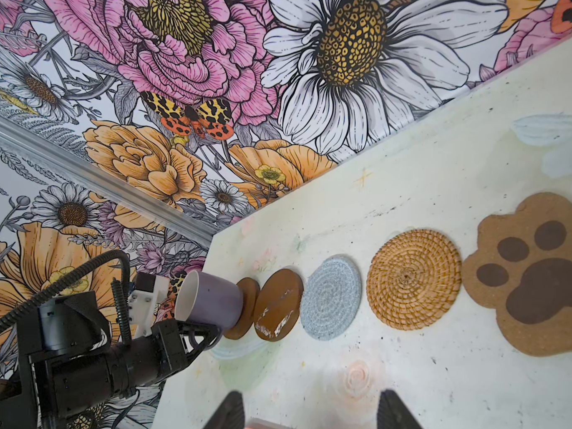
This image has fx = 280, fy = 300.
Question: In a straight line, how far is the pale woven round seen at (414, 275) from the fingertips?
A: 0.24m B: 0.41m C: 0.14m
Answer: A

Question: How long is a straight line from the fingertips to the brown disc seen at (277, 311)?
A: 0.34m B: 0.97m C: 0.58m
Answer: A

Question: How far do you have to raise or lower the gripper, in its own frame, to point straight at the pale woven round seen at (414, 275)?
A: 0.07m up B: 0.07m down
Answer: B

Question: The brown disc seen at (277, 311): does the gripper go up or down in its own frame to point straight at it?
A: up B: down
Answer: B

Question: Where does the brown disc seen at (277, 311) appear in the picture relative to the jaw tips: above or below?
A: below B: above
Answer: B

